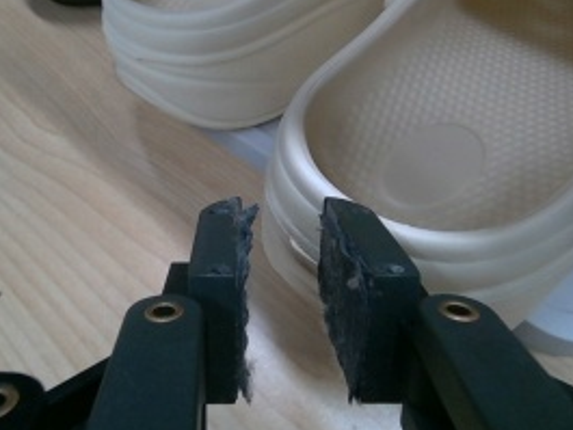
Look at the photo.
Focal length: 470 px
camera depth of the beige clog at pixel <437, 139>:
15.4 cm
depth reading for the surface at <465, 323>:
7.1 cm
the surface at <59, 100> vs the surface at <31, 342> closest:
the surface at <31, 342>
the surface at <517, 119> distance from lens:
15.6 cm
